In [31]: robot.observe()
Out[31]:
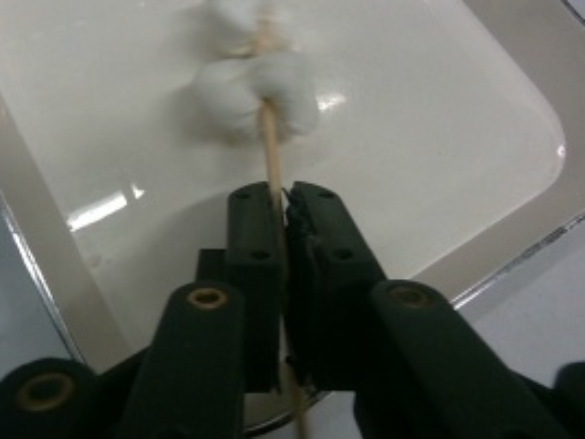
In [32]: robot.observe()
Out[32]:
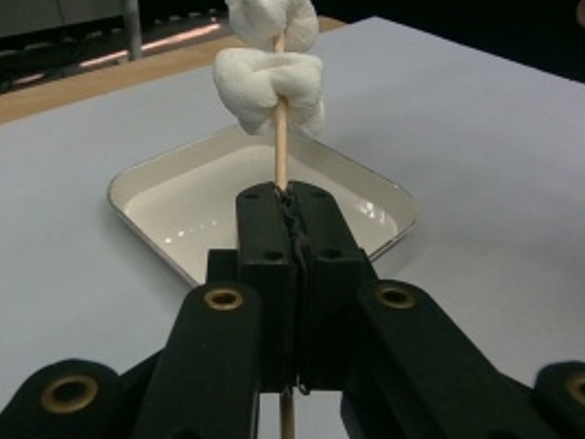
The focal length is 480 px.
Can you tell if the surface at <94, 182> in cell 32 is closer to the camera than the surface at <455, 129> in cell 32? yes
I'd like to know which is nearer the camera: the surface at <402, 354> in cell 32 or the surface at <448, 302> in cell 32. the surface at <402, 354> in cell 32
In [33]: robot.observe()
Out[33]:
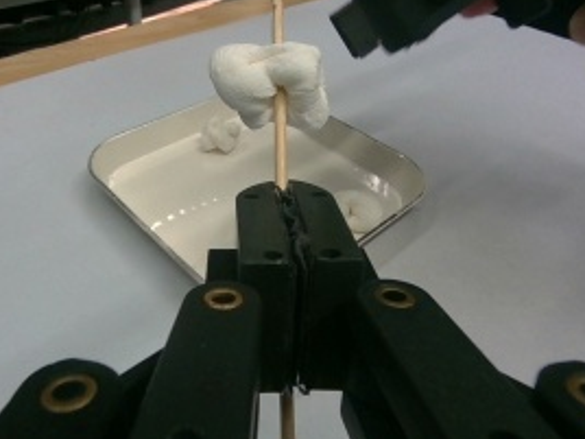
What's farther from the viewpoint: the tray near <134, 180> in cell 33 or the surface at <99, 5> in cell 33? the surface at <99, 5> in cell 33
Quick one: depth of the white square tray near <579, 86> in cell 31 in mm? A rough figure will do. 138 mm
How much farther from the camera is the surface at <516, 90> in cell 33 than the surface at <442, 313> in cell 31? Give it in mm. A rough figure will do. 339 mm
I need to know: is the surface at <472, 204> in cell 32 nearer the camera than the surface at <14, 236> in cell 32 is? no
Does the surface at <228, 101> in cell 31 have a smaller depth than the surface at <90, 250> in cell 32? yes
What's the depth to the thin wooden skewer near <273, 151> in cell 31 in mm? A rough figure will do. 104 mm
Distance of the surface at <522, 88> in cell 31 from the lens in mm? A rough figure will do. 145 mm
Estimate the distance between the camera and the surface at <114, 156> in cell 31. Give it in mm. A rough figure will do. 114 mm
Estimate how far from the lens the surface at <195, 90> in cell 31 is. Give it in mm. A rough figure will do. 123 mm
